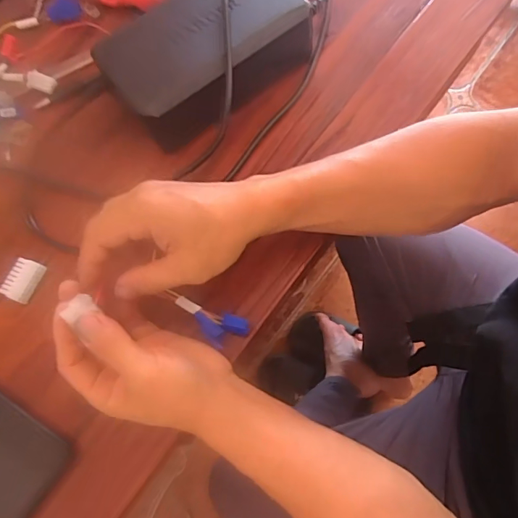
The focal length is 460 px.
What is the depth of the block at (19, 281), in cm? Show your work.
Endpoints: (34, 260), (10, 301)
Actual size: about 3.9 cm
Size in pixels = sqrt((34 - 10)^2 + (301 - 260)^2) = 48 px
Distance from the camera = focal length * actual size / size in pixels = 460 * 3.9 / 48 = 37.4 cm
